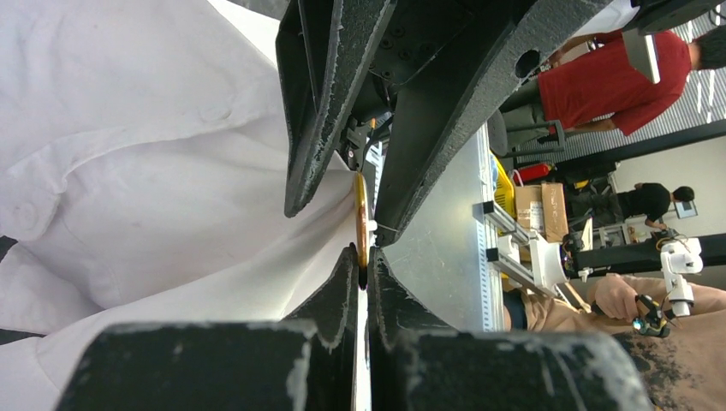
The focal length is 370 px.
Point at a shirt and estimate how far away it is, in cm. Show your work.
Pixel: (646, 200)
Opposite edges: (618, 202), (670, 202)
Size in pixels = 670 - 618 = 52 px
True size: about 52.7 cm
Depth = focal length * true size / size in pixels = 370 * 52.7 / 52 = 375.0 cm
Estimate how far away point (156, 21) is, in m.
0.231
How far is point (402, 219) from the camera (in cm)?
13.2
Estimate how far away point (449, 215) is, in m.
0.694
